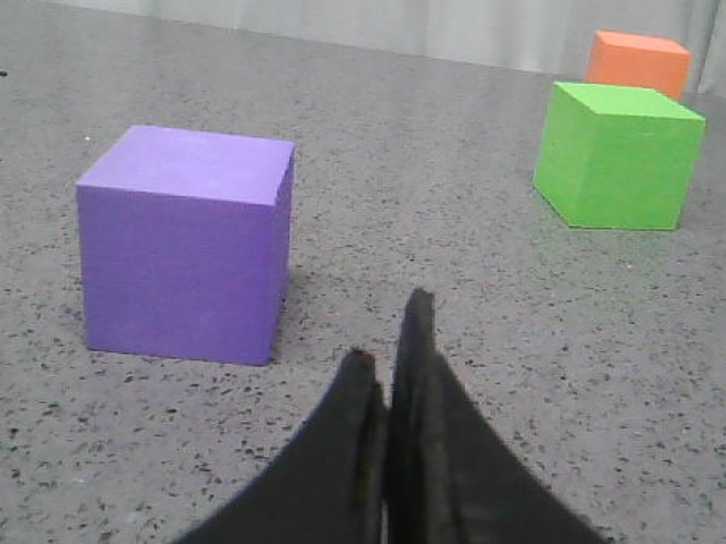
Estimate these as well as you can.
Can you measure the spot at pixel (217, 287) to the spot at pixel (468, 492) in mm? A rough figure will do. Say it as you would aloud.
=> one hundred eighty-three millimetres
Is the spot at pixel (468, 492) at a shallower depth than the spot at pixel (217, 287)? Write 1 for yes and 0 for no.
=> 1
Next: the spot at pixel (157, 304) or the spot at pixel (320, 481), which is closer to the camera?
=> the spot at pixel (320, 481)
